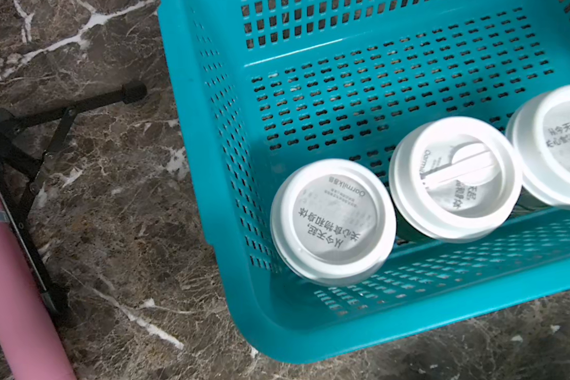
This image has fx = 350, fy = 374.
<question>how wide the yogurt cup @ 332,219 is?</question>
<answer>Roughly 6.8 centimetres.</answer>
<question>Please tell me the depth of the yogurt cup @ 332,219 as seen from the camera.</question>
<answer>Roughly 20.5 centimetres.</answer>
<question>In the actual world, the basket @ 332,41 is how far from the yogurt cup @ 332,219?</question>
<answer>Roughly 18.6 centimetres.</answer>
<question>How far off is the basket from whoever took this picture?</question>
<answer>Roughly 30.9 centimetres.</answer>
